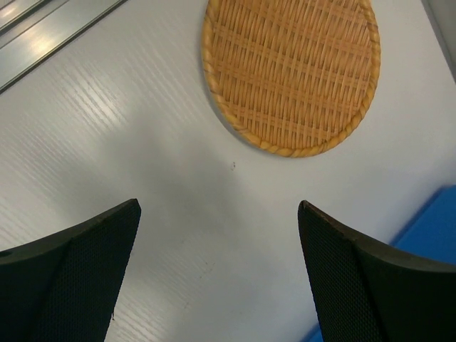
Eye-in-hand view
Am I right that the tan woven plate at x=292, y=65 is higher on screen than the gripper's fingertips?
Yes
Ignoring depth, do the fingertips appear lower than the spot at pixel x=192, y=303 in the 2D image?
No
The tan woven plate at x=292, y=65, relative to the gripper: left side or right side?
Right
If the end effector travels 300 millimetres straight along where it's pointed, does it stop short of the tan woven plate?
No
